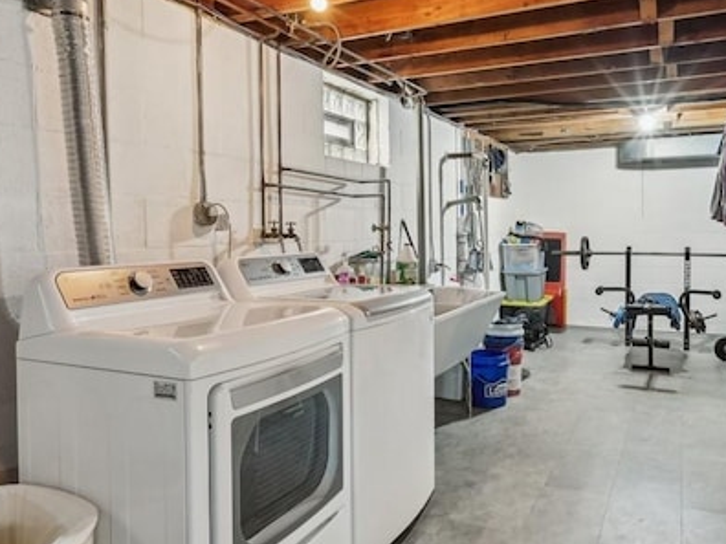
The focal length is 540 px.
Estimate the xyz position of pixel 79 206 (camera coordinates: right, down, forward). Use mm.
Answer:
(-920, -229, 1934)

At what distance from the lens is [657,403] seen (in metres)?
3.69

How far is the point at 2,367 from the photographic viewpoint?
1915mm

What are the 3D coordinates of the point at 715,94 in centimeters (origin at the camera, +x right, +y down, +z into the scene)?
(293, -147, 399)

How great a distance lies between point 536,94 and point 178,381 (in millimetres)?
3840

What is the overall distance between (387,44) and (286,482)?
2.69 m

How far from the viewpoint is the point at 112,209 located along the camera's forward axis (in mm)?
2212

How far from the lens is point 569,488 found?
2.62 metres

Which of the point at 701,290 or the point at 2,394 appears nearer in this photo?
the point at 2,394

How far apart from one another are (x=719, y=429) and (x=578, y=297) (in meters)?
3.40

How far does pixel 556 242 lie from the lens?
6.41m

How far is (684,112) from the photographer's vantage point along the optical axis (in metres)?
4.74

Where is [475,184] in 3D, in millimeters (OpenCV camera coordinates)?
(1238, -961, 5660)

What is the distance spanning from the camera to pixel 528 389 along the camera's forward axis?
4.18 meters

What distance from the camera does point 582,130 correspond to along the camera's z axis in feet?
18.2

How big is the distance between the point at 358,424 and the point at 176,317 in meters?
0.73

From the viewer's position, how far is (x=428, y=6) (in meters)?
2.77

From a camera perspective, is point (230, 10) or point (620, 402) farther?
point (620, 402)

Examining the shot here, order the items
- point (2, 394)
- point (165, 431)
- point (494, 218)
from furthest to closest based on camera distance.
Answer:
point (494, 218) > point (2, 394) > point (165, 431)

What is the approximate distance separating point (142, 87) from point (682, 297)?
4.97 m

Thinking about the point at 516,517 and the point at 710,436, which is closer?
the point at 516,517

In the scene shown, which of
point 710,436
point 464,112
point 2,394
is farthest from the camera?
point 464,112

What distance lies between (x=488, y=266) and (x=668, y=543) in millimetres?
3721
